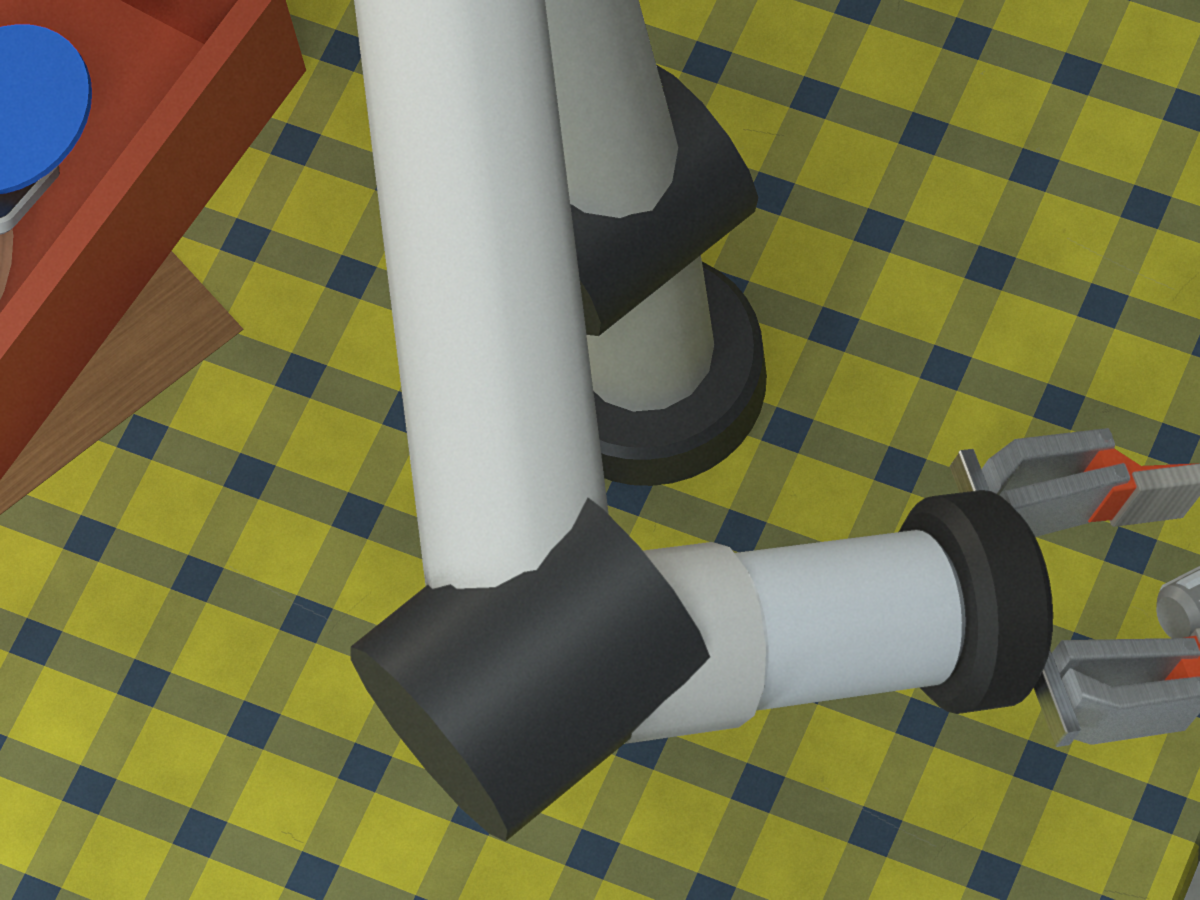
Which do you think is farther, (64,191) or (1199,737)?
(64,191)

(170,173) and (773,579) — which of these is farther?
(170,173)

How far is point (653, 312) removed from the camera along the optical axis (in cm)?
189.8

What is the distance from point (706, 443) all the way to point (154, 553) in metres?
0.256

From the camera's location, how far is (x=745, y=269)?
204.5 centimetres

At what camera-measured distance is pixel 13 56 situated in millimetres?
2052

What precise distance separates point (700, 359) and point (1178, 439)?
0.714 feet

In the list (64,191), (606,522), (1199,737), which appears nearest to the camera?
(606,522)

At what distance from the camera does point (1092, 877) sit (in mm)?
1901

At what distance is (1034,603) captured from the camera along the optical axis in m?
1.477

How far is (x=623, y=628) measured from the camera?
4.634ft

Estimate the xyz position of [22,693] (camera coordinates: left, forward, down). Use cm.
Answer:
(25.7, 198.5, 10.9)

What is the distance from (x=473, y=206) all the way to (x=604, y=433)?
0.561 meters

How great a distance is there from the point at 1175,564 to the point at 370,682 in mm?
609

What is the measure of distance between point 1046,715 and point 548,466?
0.202 m

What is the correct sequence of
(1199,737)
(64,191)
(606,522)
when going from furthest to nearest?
(64,191) → (1199,737) → (606,522)

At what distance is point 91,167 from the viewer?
6.879ft

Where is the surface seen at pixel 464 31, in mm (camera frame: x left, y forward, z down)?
(43, 1423, -134)

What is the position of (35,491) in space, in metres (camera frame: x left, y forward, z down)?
(0.257, 2.029, 0.019)

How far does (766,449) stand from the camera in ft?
6.574

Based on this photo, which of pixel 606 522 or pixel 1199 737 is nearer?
pixel 606 522

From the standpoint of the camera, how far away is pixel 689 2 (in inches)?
83.08

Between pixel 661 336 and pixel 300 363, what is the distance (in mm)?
206
